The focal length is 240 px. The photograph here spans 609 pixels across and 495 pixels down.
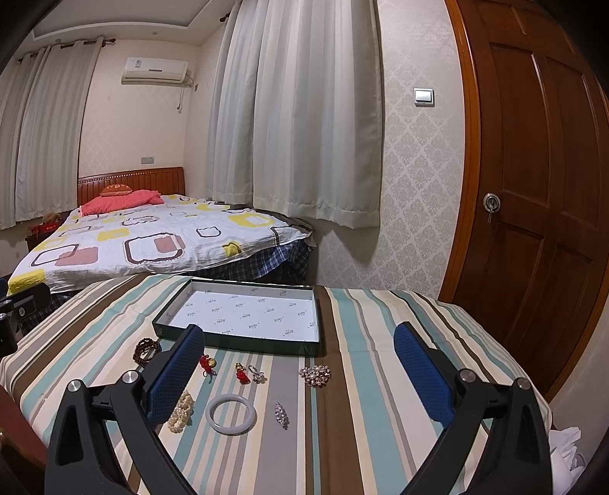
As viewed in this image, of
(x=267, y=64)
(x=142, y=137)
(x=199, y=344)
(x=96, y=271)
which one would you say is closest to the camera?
(x=199, y=344)

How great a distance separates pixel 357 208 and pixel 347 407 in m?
0.801

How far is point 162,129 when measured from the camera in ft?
7.368

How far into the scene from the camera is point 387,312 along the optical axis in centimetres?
54.2

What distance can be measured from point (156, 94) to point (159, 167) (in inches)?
38.46

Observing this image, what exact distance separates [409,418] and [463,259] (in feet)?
2.335

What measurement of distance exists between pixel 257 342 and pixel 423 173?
2.782 ft

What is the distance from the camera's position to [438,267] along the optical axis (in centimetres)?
84.1

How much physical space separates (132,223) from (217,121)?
1.047 metres

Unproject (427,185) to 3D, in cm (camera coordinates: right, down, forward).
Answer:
(48.6, -25.1, 82.1)

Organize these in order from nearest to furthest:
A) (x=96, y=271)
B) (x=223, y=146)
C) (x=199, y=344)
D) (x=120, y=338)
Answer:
1. (x=199, y=344)
2. (x=120, y=338)
3. (x=96, y=271)
4. (x=223, y=146)

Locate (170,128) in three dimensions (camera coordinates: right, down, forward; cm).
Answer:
(-164.8, -151.6, 231.7)

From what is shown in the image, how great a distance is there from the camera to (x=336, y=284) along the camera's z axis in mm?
1226

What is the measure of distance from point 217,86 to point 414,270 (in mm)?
2002

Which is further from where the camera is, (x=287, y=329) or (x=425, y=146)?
(x=425, y=146)

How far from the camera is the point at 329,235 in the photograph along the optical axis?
119.7 cm

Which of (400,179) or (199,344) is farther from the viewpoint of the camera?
(400,179)

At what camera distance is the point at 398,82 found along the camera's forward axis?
0.782m

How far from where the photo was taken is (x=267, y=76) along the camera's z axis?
1160mm

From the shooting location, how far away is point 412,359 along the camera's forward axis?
0.291 ft

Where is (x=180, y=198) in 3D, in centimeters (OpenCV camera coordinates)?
(-133.6, -54.4, 226.2)

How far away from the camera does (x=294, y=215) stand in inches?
46.38

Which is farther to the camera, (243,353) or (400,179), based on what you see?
(400,179)
